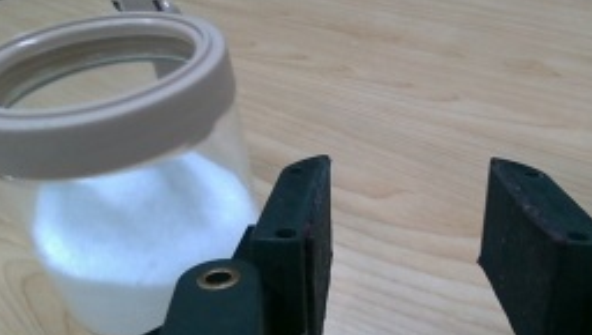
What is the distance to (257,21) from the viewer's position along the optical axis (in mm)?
430

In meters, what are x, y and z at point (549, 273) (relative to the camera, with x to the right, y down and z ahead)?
(0.039, 0.016, 0.072)

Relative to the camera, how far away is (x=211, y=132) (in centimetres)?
15.4

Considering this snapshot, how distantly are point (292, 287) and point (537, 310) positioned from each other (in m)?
0.039

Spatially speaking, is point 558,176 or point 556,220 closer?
point 556,220

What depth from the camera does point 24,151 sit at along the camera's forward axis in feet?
0.442

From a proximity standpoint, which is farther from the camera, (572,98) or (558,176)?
(572,98)

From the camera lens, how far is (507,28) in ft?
1.235

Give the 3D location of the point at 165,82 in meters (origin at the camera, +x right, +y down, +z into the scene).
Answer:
(-0.034, -0.023, 0.142)

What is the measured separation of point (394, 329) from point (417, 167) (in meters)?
0.098

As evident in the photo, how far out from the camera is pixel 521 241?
83 mm

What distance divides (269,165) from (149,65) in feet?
0.294

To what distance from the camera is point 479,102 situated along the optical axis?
0.965ft

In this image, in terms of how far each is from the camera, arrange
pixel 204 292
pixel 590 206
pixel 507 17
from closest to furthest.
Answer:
1. pixel 204 292
2. pixel 590 206
3. pixel 507 17

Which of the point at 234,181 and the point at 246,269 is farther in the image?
the point at 234,181

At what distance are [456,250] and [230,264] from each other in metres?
0.150

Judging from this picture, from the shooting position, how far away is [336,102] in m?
0.311

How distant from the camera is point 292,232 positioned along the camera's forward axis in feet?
0.253

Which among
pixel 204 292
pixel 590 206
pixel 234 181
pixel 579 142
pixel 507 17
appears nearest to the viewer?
pixel 204 292

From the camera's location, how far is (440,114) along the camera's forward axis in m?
0.288

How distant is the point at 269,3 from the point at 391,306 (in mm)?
346

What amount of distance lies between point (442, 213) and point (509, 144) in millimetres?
69

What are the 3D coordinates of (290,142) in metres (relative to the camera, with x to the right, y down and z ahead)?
(-0.002, -0.014, 0.280)
